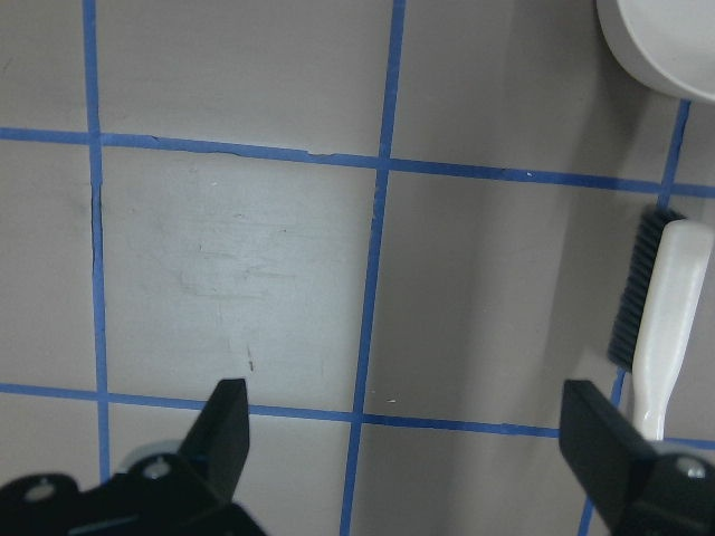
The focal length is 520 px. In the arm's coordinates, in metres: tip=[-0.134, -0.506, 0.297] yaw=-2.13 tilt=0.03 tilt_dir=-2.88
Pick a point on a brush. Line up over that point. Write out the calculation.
Brush: at (674, 245)
Spot straight below the gripper: (379, 234)
Error right in the picture ≈ 0.220 m
Error up in the picture ≈ -0.004 m
Picture right, in the arm's axes = (cos(yaw), sin(yaw)) = (cos(-2.13), sin(-2.13)) = (-0.531, -0.848)
Picture up, in the arm's axes = (-sin(yaw), cos(yaw)) = (0.848, -0.531)
Move = error right × picture right + error up × picture up = 0.220 × (-0.531, -0.848) + (-0.004) × (0.848, -0.531) = (-0.120, -0.184) m
Target = tip + move = (-0.134, -0.506) + (-0.120, -0.184) = (-0.254, -0.690) m
Distance to move = √((-0.120)² + (-0.184)²) = 0.220 m
Lined up to begin with (within 0.02 m)? 0.220 ≥ 0.02, so no
